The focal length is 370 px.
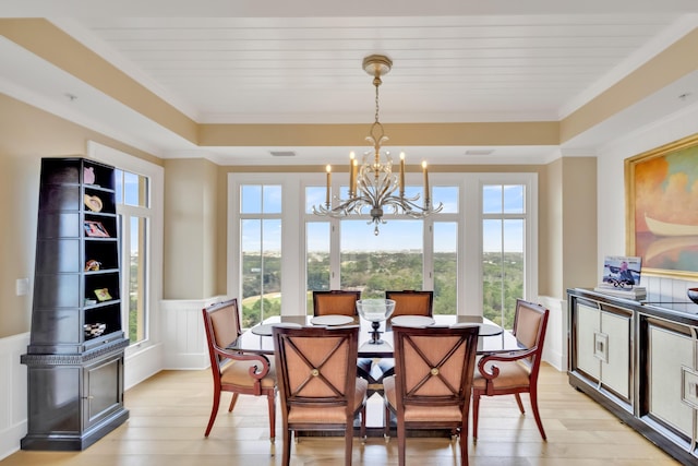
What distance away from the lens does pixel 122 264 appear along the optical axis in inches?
144

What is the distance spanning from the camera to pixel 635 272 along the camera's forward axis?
3.05 metres

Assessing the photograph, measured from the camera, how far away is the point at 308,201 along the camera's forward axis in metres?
4.66

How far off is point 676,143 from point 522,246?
1878 millimetres

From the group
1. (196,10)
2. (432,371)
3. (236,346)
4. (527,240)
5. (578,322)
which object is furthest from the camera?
(527,240)

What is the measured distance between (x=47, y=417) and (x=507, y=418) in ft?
11.2

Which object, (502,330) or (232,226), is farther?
(232,226)

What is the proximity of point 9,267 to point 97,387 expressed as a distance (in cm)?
103

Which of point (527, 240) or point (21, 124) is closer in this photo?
point (21, 124)

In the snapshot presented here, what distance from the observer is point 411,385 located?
2.16 meters

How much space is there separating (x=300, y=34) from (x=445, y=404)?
2423 millimetres

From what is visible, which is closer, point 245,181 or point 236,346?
point 236,346

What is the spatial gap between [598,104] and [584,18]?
1.27 metres

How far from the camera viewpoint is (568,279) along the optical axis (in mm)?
4090

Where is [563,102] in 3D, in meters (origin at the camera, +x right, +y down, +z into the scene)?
(2.04, -1.25, 3.53)

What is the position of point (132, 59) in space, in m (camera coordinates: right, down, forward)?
(-1.57, -1.25, 2.68)

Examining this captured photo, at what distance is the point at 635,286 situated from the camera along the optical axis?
9.96 ft

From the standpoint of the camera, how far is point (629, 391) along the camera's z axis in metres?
2.84

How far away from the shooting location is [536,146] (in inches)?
154

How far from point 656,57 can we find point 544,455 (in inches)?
110

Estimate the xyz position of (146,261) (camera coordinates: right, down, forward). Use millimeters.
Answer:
(-2206, 309, 4043)

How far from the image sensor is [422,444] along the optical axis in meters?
2.61

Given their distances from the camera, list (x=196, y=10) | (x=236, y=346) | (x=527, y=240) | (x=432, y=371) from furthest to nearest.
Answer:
(x=527, y=240) > (x=236, y=346) > (x=432, y=371) > (x=196, y=10)
